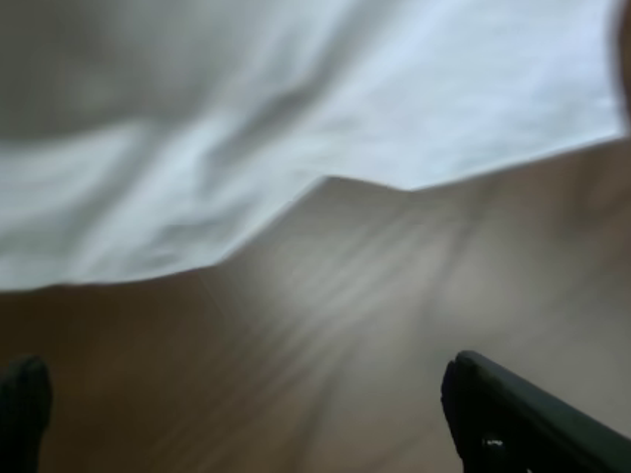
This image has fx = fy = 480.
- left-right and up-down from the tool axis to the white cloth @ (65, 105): Left by 6.9 centimetres, up by 2.7 centimetres
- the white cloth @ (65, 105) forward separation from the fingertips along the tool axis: 11.0 centimetres
